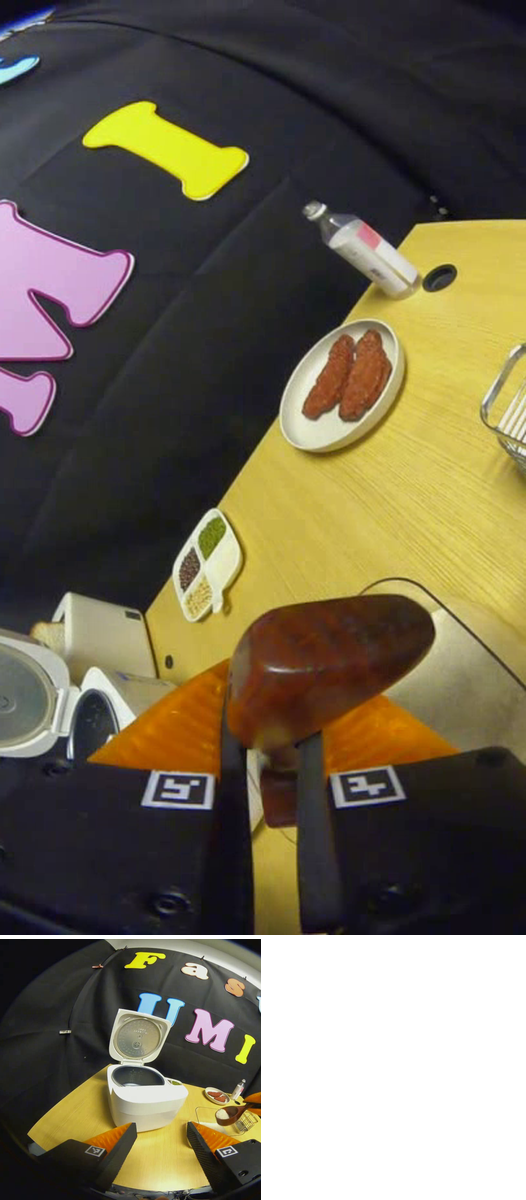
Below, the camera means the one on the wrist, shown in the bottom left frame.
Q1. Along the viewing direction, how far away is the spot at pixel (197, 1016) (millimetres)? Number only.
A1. 647

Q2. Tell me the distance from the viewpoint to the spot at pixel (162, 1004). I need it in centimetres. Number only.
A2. 68.6

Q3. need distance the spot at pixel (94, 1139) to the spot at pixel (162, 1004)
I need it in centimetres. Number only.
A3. 87.9

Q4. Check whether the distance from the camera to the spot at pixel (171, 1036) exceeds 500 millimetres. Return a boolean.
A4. True

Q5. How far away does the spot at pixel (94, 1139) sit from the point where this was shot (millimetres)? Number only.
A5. 101

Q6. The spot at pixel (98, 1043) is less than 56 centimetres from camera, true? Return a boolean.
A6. False

